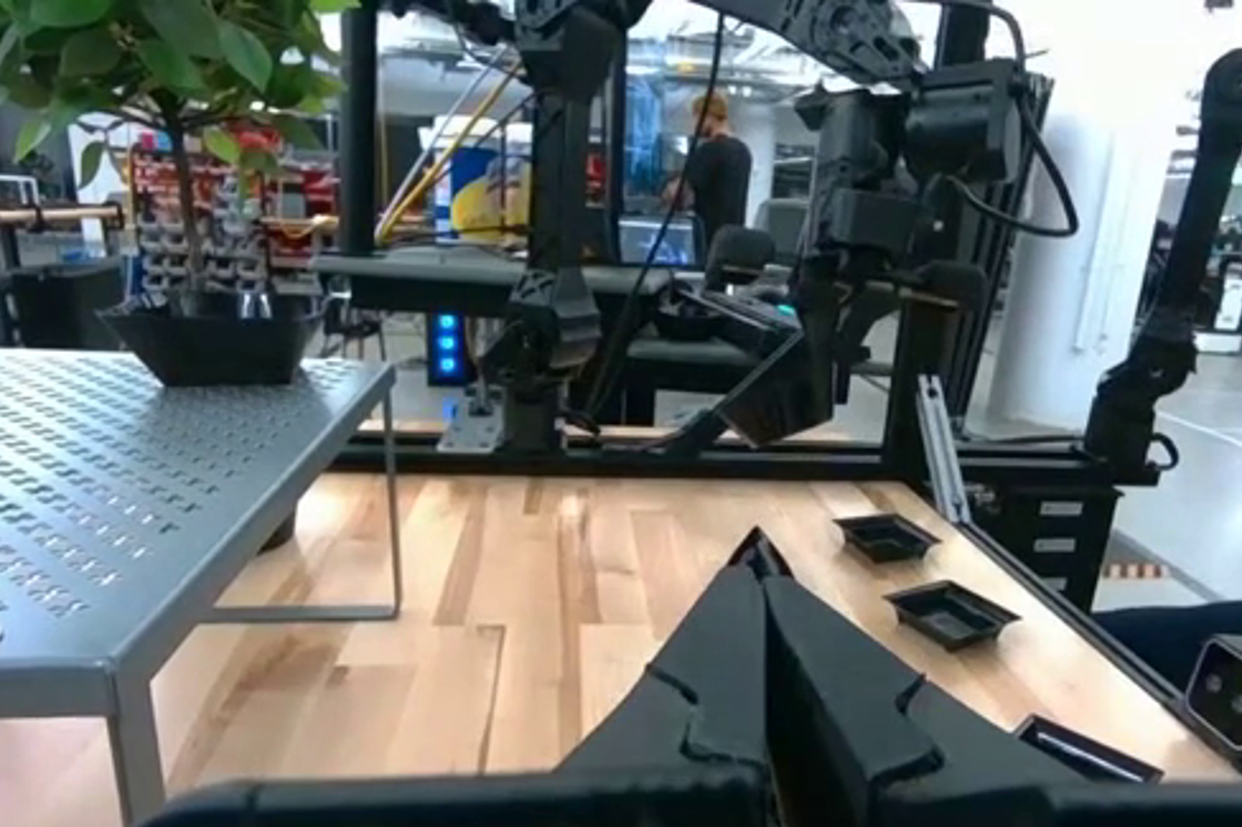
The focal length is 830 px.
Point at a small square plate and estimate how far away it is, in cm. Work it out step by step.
Location: (955, 619)
Edge pixels: (903, 592), (991, 637)
Span in pixels = √((991 - 903)² + (637 - 592)²) = 99 px
True span ≈ 6.5 cm
Distance from the camera = focal length × true span / span in pixels = 830 × 6.5 / 99 = 54.5 cm
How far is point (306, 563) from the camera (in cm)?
58.3
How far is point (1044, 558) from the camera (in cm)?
83.6
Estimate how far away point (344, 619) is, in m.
0.518
